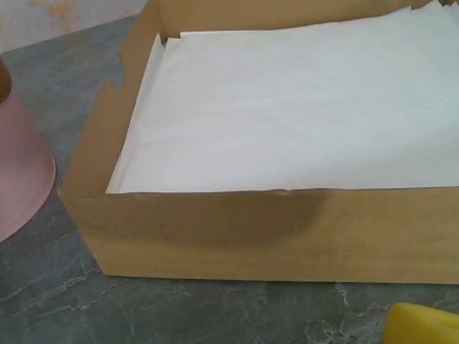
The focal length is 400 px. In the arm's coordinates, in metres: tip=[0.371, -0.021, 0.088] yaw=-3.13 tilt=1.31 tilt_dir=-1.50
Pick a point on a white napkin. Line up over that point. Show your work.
White napkin: at (387, 101)
Where the gripper would land: below the picture
Error right in the picture ≈ 0.101 m
Error up in the picture ≈ 0.135 m
Picture right, in the arm's axes = (cos(yaw), sin(yaw)) = (cos(-3.13), sin(-3.13)) = (-1.000, -0.012)
Picture up, in the arm's axes = (-sin(yaw), cos(yaw)) = (0.012, -1.000)
Move = error right · picture right + error up · picture up = 0.101 · (-1.000, -0.012) + 0.135 · (0.012, -1.000) = (-0.099, -0.136) m
Target = tip + move = (0.371, -0.021) + (-0.099, -0.136) = (0.272, -0.157) m
Distance to move = √((-0.099)² + (-0.136)²) = 0.168 m
Lined up already (within 0.02 m)? 0.168 ≥ 0.02, so no
